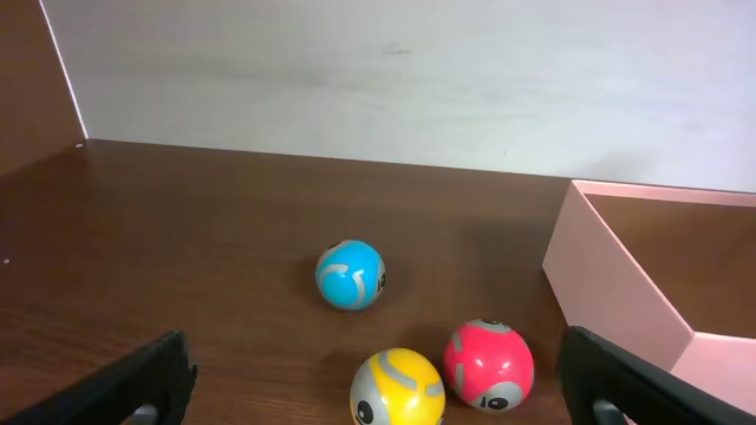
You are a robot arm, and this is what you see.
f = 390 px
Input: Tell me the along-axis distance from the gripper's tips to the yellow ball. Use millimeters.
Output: Something like 79 mm.
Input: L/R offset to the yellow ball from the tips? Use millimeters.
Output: 11 mm to the right, approximately.
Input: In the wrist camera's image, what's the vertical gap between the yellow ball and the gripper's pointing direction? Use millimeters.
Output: It's 118 mm down.
